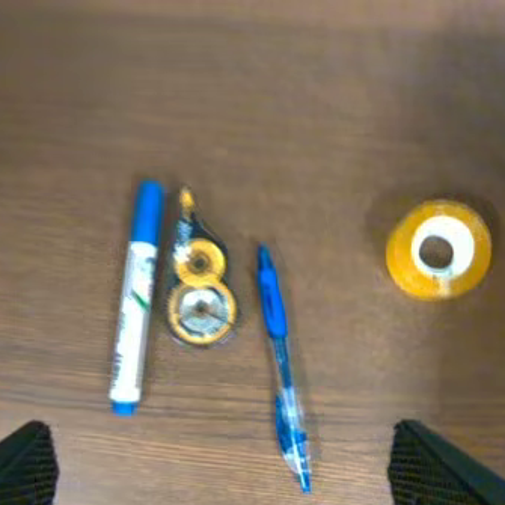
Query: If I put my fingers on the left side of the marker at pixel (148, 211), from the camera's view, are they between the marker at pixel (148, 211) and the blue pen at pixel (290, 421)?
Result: no
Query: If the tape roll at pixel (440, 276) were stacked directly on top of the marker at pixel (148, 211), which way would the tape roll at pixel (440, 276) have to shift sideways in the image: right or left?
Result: left
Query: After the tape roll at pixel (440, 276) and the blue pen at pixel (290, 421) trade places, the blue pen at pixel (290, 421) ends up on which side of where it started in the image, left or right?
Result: right
